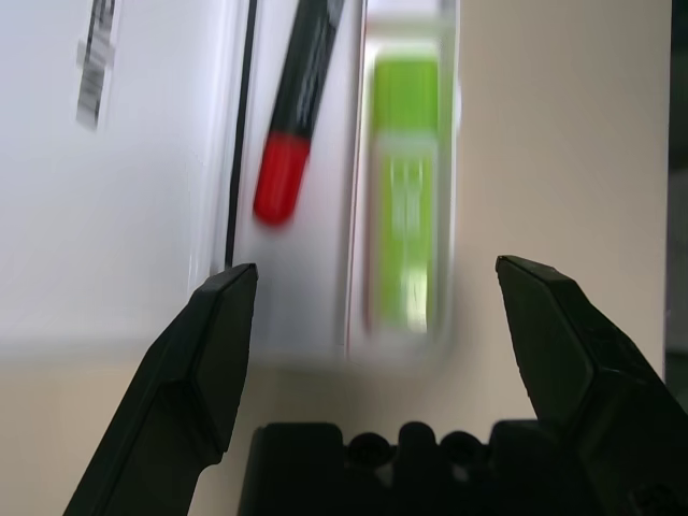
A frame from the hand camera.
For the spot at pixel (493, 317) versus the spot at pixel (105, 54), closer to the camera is the spot at pixel (105, 54).
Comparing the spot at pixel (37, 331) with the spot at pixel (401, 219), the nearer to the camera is the spot at pixel (37, 331).
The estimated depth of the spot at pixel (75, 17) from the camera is 126 millimetres.
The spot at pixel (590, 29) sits 179 millimetres from the camera.
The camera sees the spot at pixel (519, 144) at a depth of 174 millimetres.
